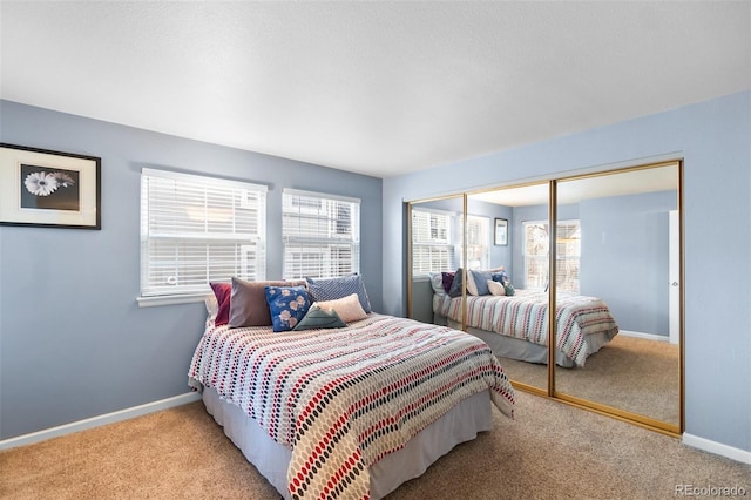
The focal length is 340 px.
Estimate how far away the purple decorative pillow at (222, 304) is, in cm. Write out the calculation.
Opposite edges: (220, 282), (226, 324)
Actual span ≈ 37.8 cm
Span in pixels = √((226 - 220)² + (324 - 282)²) = 42 px
Depth = focal length · actual span / span in pixels = 340 · 37.8 / 42 = 306.0 cm
